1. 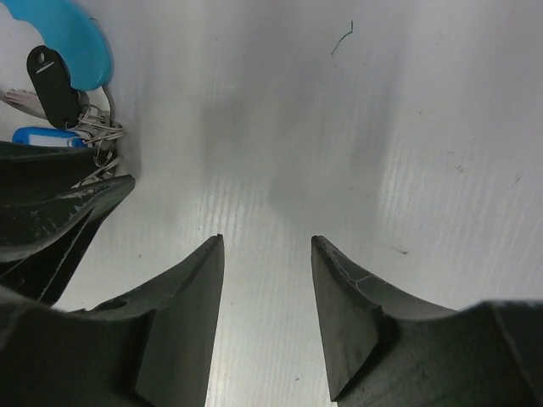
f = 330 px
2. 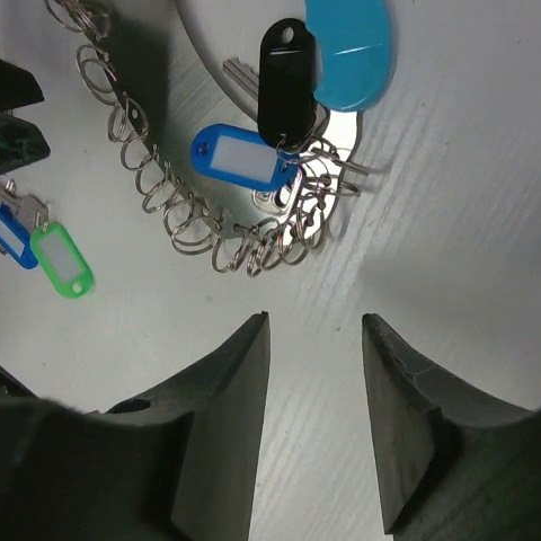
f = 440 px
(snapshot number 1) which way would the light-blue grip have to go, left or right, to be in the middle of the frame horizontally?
right

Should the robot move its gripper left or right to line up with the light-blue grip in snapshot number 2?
right

